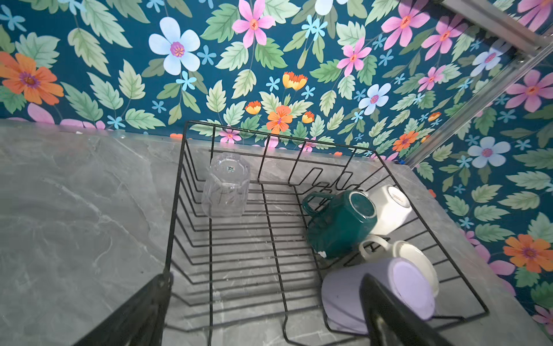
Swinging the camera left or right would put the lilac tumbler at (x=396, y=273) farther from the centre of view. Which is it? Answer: left
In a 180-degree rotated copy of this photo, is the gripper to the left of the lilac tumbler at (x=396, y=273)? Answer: no
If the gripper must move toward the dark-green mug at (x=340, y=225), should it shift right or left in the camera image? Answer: right
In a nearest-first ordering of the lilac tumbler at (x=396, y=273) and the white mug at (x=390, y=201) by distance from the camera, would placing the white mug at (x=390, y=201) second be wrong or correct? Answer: correct
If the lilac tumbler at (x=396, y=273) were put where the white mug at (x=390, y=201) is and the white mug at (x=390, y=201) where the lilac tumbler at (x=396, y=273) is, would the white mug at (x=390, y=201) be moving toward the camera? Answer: yes
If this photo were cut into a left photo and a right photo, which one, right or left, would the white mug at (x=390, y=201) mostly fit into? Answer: right
